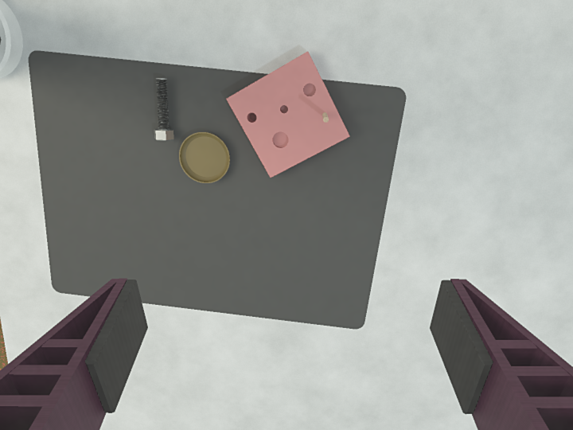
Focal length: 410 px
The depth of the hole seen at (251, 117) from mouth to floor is 1.6 cm.
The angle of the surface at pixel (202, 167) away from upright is 90°.
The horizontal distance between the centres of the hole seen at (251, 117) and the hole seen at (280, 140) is 3.7 cm.
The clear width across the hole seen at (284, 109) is 0.8 cm.
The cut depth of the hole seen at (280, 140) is 0.5 cm.
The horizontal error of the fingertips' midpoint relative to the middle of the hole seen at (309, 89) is 4.0 cm.
